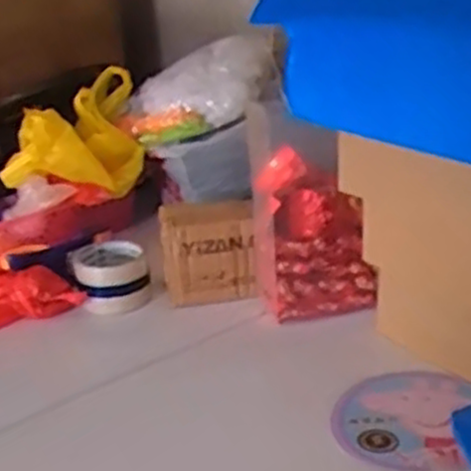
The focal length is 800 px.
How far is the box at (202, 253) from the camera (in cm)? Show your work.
Opposite edges: (207, 202), (207, 303)
Real size ~ 12.0 cm
Size in the image = 303 - 202 = 101 px
Distance = focal length * real size / size in the image = 800 * 12.0 / 101 = 95.0 cm
